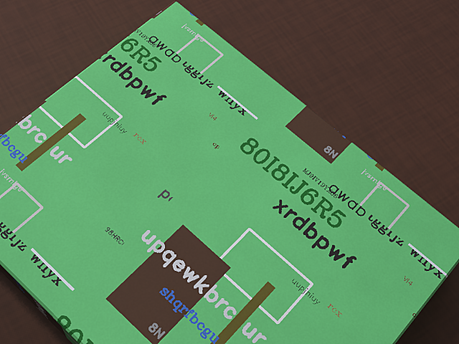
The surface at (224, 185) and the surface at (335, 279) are 52 mm apart.
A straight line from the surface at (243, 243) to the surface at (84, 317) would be 59 mm long.
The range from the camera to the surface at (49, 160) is 245 mm.
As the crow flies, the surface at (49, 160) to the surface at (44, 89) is 50 mm.
